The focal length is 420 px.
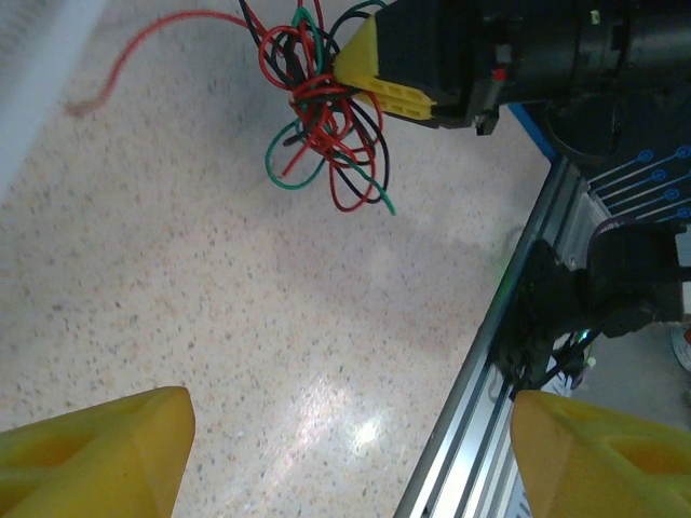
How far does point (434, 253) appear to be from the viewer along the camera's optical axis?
0.412 m

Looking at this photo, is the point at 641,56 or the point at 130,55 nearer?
the point at 641,56

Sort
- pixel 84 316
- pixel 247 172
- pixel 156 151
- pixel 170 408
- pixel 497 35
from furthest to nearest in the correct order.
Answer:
pixel 247 172 > pixel 156 151 > pixel 84 316 > pixel 497 35 > pixel 170 408

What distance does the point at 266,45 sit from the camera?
0.818 feet

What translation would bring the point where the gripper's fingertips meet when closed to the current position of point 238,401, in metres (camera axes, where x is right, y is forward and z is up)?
(-0.069, 0.171, -0.056)

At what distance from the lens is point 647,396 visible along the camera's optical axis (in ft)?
1.832

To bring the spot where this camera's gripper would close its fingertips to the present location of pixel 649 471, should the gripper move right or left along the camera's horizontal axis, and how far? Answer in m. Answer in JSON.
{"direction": "right", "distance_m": 0.050}

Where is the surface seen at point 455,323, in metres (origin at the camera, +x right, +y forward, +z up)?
(0.103, 0.396, -0.061)

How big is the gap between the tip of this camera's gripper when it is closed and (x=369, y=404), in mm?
236

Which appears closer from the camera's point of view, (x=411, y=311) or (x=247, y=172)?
(x=247, y=172)

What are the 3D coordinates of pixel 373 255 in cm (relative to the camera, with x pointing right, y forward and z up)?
(2.4, 36.6, 0.3)

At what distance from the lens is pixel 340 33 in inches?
16.99

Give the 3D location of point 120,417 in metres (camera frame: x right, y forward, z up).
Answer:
(-0.041, 0.076, -0.029)

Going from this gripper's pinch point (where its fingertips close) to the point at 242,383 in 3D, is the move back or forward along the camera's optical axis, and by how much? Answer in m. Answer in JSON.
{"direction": "forward", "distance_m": 0.176}

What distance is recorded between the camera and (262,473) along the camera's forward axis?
0.258 m

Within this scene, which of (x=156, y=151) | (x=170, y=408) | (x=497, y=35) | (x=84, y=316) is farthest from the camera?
(x=156, y=151)

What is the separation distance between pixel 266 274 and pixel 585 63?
23.2 centimetres

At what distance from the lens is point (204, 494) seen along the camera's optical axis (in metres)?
0.237

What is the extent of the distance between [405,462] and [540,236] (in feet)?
1.141

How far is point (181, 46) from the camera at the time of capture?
1.061 feet

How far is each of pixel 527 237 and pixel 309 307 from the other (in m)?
0.328

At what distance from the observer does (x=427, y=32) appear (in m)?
0.223

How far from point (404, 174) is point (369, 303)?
0.491 ft

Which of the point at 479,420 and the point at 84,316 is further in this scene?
the point at 479,420

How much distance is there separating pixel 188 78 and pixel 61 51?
0.535 feet

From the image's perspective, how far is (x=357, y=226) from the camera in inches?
14.41

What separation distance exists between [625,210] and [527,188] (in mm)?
226
